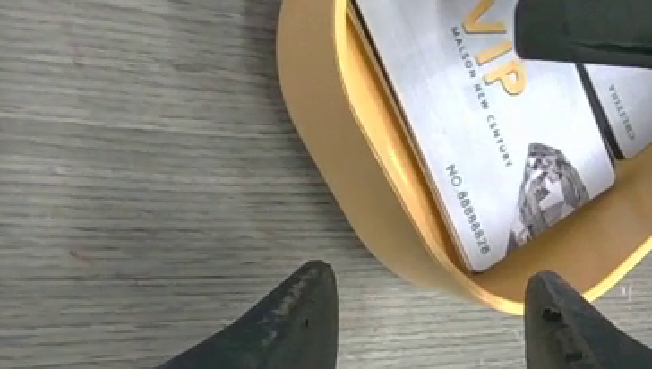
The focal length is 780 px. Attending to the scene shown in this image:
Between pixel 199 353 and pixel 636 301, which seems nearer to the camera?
pixel 199 353

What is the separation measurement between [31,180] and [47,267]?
0.059ft

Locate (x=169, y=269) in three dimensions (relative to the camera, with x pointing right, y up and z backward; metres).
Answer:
(-0.033, -0.019, -0.176)

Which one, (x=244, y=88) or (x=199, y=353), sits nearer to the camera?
(x=199, y=353)

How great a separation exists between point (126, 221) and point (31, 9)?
0.153 feet

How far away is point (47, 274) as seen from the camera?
167 mm

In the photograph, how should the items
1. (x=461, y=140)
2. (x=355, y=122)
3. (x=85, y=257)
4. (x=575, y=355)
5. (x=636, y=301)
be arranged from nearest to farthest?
1. (x=575, y=355)
2. (x=355, y=122)
3. (x=85, y=257)
4. (x=461, y=140)
5. (x=636, y=301)

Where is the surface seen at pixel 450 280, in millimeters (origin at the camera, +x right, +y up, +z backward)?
(26, -20, -157)

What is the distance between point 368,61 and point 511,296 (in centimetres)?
6.6

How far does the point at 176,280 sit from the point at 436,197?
0.064 m

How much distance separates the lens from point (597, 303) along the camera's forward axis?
225 millimetres

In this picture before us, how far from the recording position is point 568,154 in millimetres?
204

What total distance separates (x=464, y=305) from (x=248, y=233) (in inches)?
2.50

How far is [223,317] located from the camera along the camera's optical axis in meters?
0.181

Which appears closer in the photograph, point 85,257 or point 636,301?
point 85,257

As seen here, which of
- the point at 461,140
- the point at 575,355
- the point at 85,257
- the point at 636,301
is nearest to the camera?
the point at 575,355

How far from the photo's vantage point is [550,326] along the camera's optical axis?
10.5 cm

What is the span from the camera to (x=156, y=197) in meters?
0.175

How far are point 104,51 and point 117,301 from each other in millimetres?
53

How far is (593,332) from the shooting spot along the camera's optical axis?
0.101 m

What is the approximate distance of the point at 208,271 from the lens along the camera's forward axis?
18.0 cm

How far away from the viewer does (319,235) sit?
0.625 ft

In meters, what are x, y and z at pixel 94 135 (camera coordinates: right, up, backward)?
(-0.048, 0.010, -0.171)
